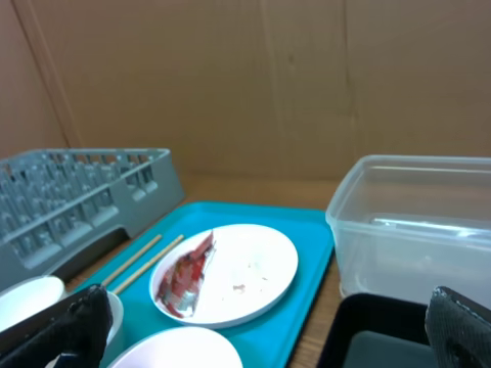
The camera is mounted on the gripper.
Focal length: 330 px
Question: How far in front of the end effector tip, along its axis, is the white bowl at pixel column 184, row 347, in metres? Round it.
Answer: approx. 0.14 metres

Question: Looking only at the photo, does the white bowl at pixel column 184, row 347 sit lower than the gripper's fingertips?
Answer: yes

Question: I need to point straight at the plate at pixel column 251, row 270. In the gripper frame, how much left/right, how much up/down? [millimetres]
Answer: left by 22 millimetres, down by 210 millimetres

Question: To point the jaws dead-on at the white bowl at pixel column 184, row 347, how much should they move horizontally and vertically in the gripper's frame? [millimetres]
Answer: left by 77 millimetres, down by 193 millimetres

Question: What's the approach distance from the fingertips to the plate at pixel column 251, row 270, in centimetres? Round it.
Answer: approx. 27 centimetres

